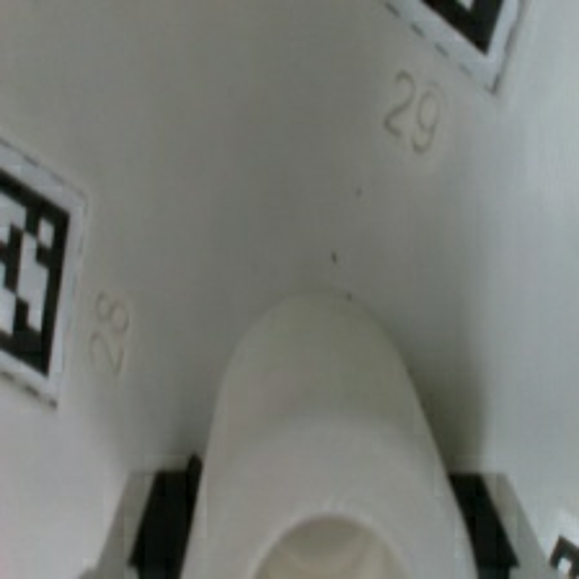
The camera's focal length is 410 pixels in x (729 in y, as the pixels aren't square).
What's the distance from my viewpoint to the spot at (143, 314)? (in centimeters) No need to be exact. 10cm
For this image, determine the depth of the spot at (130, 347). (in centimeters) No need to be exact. 10cm
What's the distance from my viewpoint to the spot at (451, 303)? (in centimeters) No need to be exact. 9cm
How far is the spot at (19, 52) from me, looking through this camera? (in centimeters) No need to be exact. 9cm
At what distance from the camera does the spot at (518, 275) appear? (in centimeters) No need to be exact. 9cm
